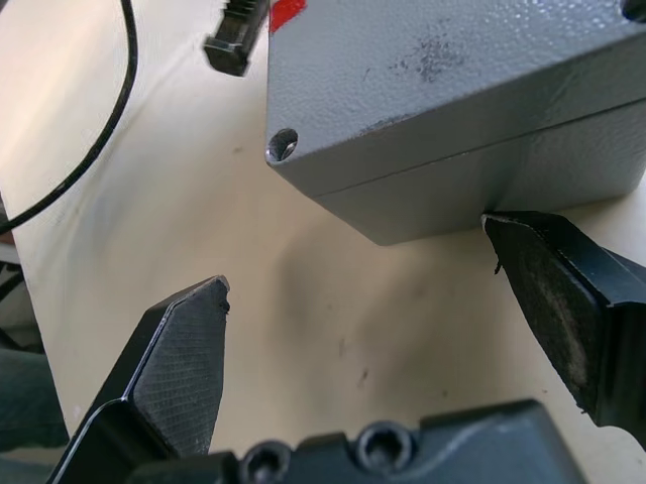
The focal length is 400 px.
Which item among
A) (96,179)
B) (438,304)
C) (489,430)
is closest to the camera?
(489,430)

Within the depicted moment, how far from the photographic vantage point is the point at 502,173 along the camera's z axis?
83 millimetres

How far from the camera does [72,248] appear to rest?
0.709 ft

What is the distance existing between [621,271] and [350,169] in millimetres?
50

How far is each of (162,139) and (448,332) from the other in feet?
0.54

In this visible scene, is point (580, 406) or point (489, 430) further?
point (580, 406)

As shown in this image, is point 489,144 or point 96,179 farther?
point 96,179

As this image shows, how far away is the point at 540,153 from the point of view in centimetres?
7.6

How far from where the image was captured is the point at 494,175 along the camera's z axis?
0.274 feet

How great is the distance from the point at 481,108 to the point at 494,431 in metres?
0.05

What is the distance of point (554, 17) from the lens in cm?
5.8

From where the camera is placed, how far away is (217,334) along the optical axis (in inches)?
3.91

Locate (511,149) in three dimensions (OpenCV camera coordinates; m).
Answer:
(0.036, -0.017, 0.075)

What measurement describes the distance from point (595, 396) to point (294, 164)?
0.220ft

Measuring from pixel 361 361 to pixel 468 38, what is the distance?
0.08m

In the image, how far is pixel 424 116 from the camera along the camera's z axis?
0.06 m

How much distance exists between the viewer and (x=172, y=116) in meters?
0.20

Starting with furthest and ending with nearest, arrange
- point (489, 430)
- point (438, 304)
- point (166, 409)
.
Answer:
point (438, 304), point (166, 409), point (489, 430)

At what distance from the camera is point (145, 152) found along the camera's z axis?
199 mm

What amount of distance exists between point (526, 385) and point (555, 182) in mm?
47

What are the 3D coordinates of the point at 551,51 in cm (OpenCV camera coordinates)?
(3.3, -2.7, 5.6)

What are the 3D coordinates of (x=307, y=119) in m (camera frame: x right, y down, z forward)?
(-0.003, -0.023, 0.075)
